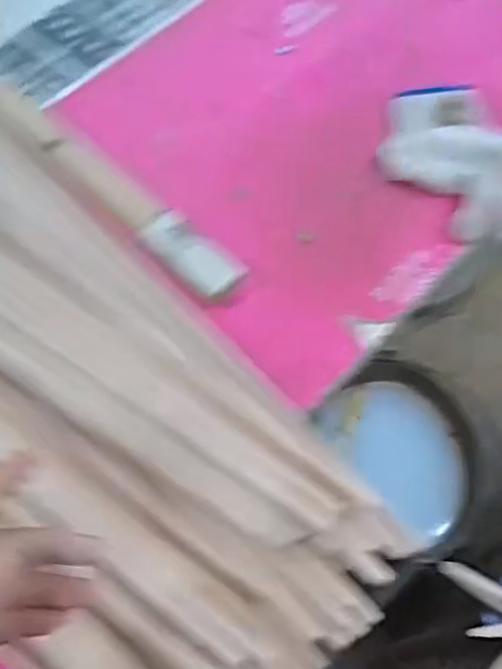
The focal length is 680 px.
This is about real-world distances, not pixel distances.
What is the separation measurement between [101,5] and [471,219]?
1.311ft

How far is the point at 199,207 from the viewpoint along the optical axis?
52.3 cm

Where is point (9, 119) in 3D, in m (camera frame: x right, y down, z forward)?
(-0.202, -0.179, 0.562)

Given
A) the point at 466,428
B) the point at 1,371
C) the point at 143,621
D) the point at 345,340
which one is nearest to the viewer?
the point at 143,621

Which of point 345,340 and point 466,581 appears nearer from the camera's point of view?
point 345,340

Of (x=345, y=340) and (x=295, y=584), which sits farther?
(x=345, y=340)

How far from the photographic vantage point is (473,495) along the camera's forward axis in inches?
38.00

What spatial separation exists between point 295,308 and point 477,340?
85.4 cm

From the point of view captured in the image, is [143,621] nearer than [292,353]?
Yes

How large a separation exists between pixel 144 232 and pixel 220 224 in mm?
58

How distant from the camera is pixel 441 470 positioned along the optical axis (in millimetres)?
1004

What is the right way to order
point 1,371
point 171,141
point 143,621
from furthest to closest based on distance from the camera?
point 171,141
point 1,371
point 143,621

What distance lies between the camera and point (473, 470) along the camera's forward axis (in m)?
0.970

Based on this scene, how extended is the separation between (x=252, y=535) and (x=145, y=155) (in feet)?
1.026

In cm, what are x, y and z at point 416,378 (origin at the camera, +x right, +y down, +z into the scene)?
(24.7, 6.6, 104.2)

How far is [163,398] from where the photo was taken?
0.444 m

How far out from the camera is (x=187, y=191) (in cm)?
52.9

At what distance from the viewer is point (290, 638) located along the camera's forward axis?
396 mm

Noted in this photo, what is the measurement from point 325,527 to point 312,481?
28mm

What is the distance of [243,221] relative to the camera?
52.1cm

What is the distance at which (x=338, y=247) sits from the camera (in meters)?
0.529

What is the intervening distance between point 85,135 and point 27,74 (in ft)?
0.332

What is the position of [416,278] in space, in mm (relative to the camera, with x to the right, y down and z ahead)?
(125, -42, 531)
